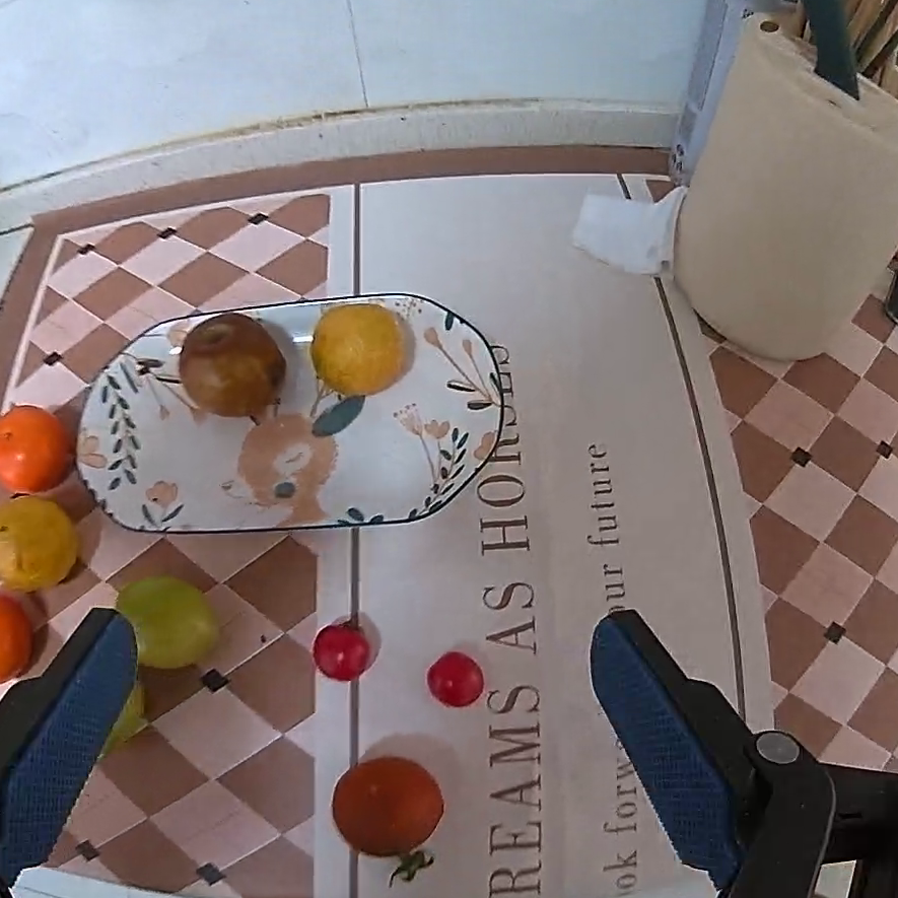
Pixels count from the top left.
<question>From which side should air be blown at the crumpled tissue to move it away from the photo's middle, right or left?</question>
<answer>left</answer>
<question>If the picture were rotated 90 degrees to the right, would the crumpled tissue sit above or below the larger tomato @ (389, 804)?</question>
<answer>below</answer>
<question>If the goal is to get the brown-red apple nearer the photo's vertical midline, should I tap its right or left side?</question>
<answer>left</answer>
